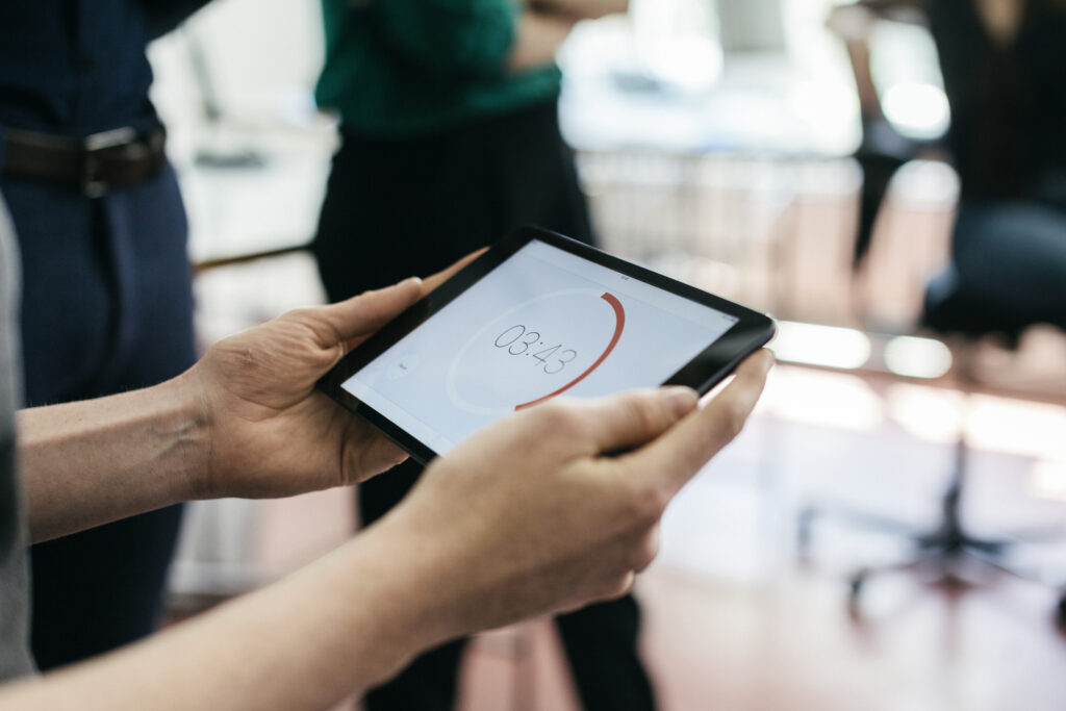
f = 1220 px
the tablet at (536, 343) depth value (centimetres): 57.8
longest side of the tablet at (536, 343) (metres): 0.215
